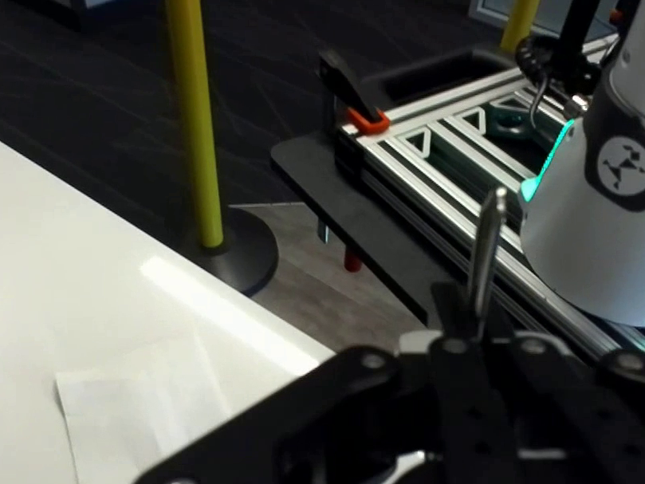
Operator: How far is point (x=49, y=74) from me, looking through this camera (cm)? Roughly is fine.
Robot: about 229 centimeters
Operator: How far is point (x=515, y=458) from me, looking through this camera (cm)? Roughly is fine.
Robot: about 8 centimeters
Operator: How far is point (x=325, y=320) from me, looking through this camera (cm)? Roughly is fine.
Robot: about 154 centimeters
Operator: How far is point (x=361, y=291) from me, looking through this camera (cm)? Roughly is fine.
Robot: about 162 centimeters
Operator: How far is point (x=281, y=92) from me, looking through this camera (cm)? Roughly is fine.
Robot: about 236 centimeters
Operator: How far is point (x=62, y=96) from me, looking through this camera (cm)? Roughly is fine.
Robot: about 219 centimeters
